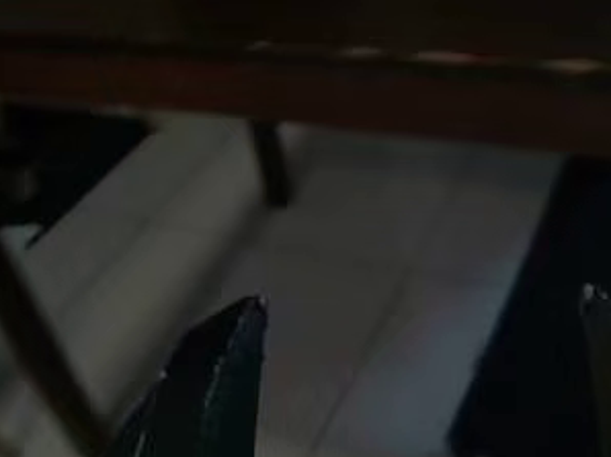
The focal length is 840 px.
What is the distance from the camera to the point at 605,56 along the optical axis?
0.45 metres

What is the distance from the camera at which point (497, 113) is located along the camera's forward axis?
1.648ft

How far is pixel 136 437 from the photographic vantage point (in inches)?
3.30

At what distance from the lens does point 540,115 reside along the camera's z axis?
489mm

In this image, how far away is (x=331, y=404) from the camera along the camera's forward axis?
44.94 inches

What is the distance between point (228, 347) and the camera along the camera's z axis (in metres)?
0.10

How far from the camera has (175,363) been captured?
0.10 metres

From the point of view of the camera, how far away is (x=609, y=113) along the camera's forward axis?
0.47m
